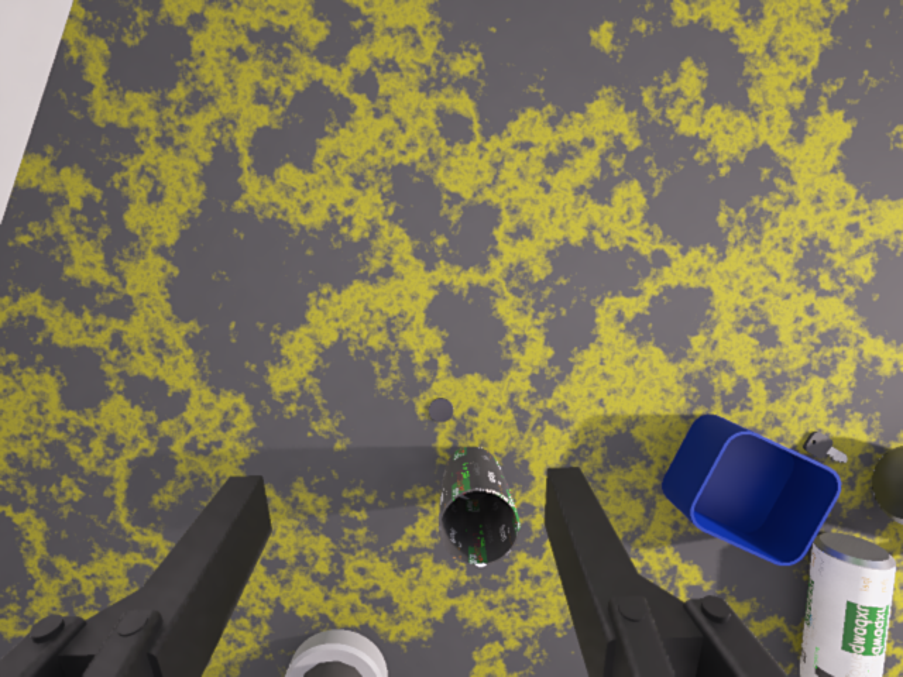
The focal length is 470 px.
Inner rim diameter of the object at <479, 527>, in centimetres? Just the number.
5.2
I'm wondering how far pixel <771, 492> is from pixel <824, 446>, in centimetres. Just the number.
6.1
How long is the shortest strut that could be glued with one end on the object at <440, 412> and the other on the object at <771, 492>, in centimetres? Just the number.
19.5
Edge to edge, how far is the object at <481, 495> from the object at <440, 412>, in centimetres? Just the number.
2.8
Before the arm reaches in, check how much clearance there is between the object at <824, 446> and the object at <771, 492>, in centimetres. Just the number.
1.1
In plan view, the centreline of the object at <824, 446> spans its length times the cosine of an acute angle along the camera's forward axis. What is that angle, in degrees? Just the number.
55
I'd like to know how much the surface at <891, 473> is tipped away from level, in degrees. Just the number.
90
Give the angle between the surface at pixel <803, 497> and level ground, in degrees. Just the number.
90
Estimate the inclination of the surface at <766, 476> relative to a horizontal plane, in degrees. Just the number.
0
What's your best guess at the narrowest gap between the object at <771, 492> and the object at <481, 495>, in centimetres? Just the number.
14.2
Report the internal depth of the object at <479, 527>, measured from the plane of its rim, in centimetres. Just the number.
9.2
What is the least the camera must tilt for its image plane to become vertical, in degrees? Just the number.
84
